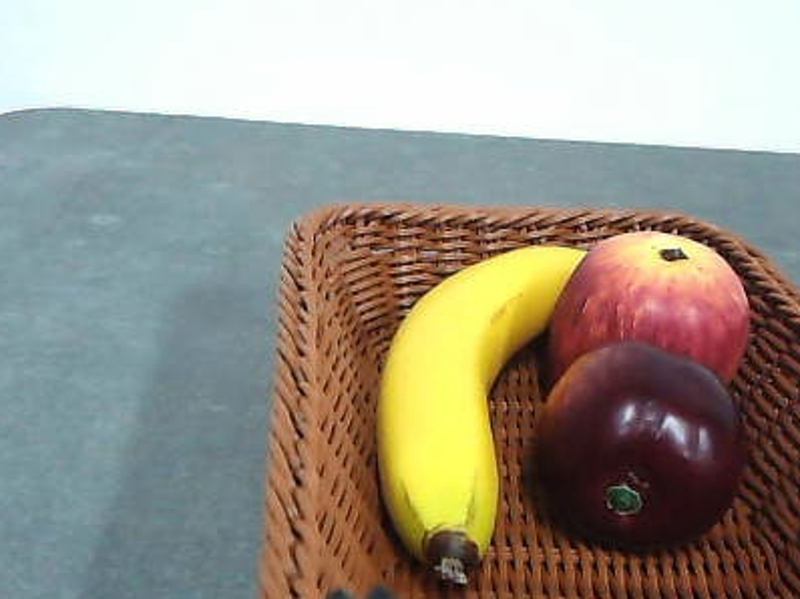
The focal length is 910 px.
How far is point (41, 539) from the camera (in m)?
0.296
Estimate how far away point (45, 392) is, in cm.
36.6
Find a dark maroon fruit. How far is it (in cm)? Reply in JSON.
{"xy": [640, 443], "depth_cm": 27.0}
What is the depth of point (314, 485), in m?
0.235
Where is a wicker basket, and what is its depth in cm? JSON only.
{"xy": [326, 439], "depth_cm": 26.5}
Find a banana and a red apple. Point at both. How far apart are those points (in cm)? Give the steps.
Banana: pixel (447, 409), depth ≈ 28.6 cm
Red apple: pixel (652, 296), depth ≈ 31.4 cm
Offset across the image ≈ 8.2 cm
Depth offset = 31.4 - 28.6 = 2.8 cm
Distance = √(offset across the image² + depth offset²) = √(8.2² + 2.8²) = 8.7 cm
